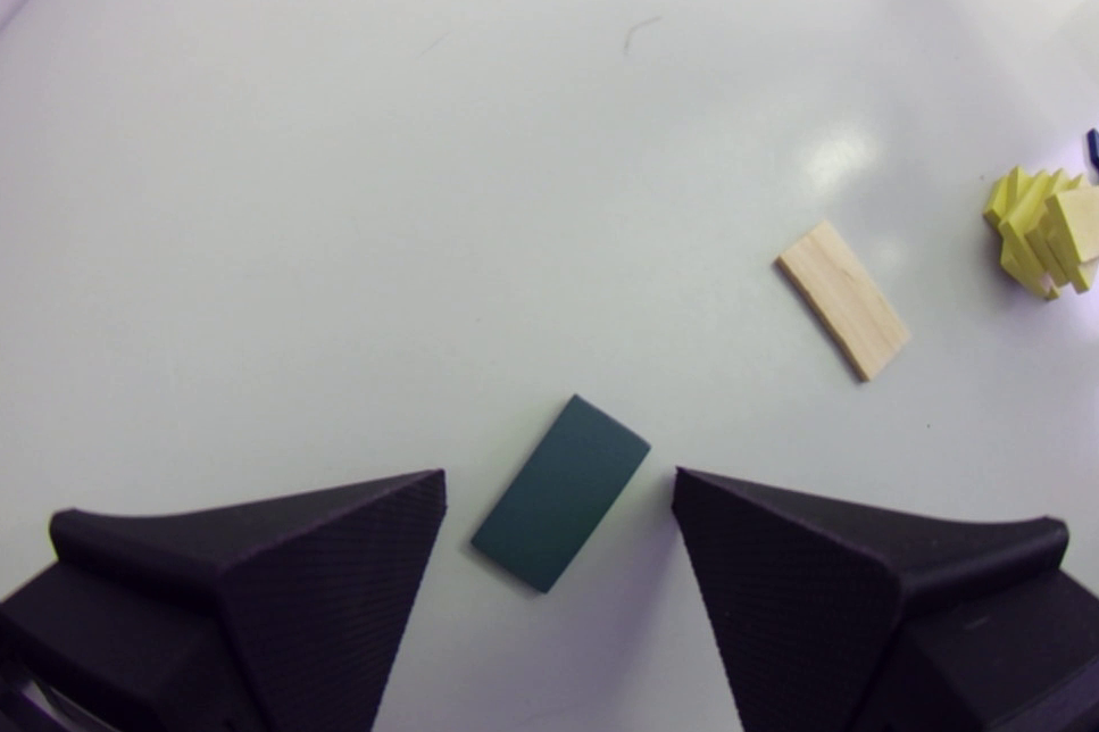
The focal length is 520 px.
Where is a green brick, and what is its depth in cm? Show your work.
Location: (563, 515)
Opposite edges: (521, 468), (599, 523)
Size in the image = √((599 - 521)² + (523 - 468)²) = 95 px
Actual size ≈ 2.2 cm
Distance = focal length × actual size / size in the image = 520 × 2.2 / 95 = 12.0 cm
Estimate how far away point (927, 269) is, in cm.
12.0
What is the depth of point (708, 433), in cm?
11.6
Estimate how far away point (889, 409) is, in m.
0.115
